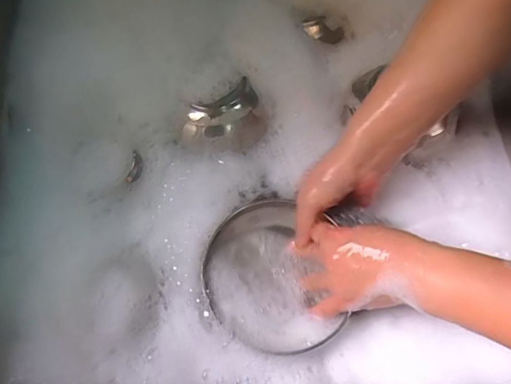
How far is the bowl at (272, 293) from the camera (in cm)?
40.0
